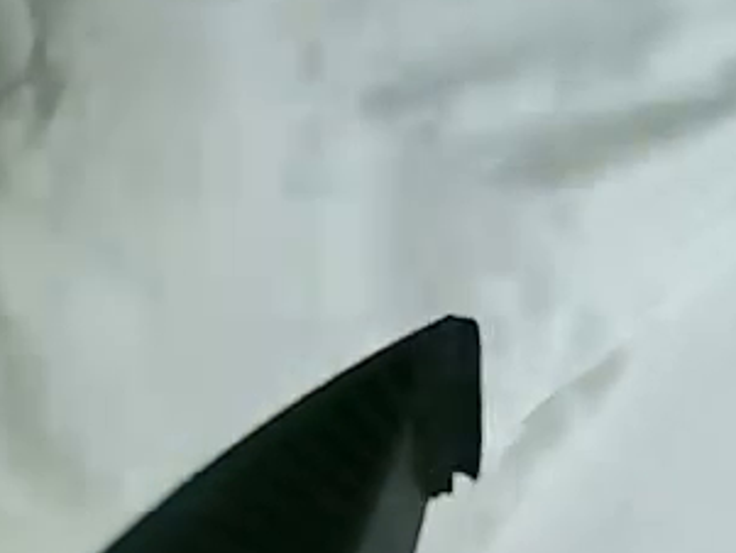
Depth estimate for the white shirt at <348, 52>, please. (Unit: inches) Leave out the unit.
9.8
Estimate how far from the lens the spot at <152, 390> is. (Unit: inches) Leave out the unit.
9.2
I want to know how far the spot at <235, 204> is from the camera. (Unit: inches) Leave out the unit.
9.5
Depth estimate for the spot at <475, 507>, please. (Unit: inches) Leave out the unit.
9.9
Could you check which is nearer to the camera, the spot at <204, 497> or the spot at <634, 282>?
spot at <204, 497>
